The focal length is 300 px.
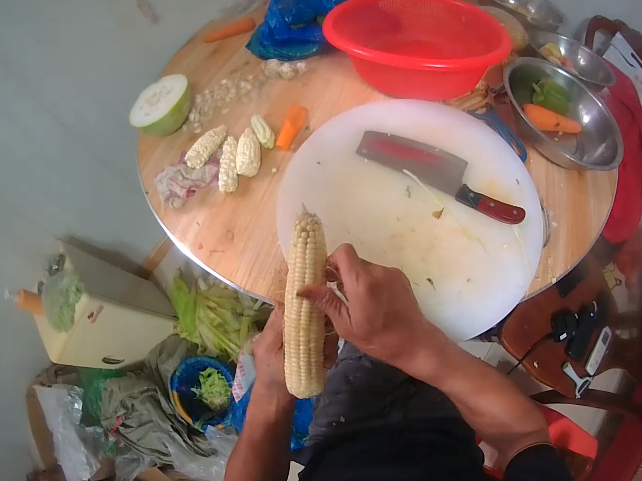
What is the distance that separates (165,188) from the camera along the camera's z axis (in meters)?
0.495

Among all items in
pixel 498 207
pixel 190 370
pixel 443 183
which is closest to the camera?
pixel 498 207

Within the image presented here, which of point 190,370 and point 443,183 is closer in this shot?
point 443,183

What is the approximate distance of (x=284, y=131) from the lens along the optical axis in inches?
20.59

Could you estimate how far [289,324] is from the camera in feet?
1.004

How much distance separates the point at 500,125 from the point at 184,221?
0.630m

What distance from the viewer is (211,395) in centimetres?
88.7

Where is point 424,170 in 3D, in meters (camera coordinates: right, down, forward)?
(0.161, -0.107, 0.431)

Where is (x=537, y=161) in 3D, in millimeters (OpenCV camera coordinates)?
(419, -147, 443)

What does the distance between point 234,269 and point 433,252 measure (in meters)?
0.302

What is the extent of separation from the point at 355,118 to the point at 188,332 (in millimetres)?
909

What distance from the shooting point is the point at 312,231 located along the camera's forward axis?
0.300 m

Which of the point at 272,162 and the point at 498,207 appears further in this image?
the point at 272,162

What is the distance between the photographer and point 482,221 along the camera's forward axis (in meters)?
0.383

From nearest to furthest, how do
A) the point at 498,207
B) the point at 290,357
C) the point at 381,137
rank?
the point at 290,357 → the point at 498,207 → the point at 381,137

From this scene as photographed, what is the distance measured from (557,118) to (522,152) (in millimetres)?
150

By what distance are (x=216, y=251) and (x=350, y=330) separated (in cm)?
29.7

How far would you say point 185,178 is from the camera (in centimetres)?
50.1

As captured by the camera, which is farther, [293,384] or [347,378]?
[347,378]

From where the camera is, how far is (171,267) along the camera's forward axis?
3.548 ft

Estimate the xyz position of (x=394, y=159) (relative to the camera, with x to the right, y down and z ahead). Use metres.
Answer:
(0.116, -0.127, 0.447)

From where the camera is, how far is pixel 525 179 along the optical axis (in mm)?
403

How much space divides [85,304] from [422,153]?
92.7cm
